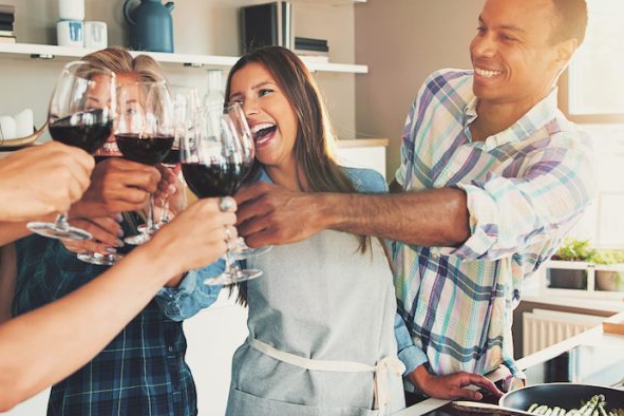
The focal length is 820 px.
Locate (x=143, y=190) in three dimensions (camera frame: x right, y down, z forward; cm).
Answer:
(-25, -3, 121)

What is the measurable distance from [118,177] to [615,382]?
1.22 meters

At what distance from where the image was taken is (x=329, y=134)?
1807 millimetres

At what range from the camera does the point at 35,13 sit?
132 inches

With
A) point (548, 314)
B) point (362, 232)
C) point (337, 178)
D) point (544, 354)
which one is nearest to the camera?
point (362, 232)

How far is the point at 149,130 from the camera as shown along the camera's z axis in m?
1.09

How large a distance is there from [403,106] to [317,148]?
2861mm

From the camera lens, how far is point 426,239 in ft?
4.80

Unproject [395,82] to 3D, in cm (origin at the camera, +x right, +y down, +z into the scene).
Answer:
(46, -70, 460)

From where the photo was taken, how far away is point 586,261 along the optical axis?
3958 mm

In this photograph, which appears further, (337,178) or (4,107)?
(4,107)

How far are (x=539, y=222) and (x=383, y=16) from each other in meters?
3.32

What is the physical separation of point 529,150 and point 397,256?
36 cm

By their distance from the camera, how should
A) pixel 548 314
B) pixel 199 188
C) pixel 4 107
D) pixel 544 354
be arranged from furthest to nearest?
pixel 548 314 → pixel 4 107 → pixel 544 354 → pixel 199 188

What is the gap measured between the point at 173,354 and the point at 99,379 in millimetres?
163

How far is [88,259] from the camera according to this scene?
3.75 feet

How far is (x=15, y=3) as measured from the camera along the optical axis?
3.30 metres

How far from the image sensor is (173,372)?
66.9 inches

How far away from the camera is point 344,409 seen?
1592mm

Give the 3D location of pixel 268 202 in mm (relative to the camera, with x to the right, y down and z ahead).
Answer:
(-69, -9, 1292)

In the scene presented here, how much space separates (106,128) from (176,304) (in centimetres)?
61

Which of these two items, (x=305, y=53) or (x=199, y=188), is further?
(x=305, y=53)

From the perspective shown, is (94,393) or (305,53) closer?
(94,393)
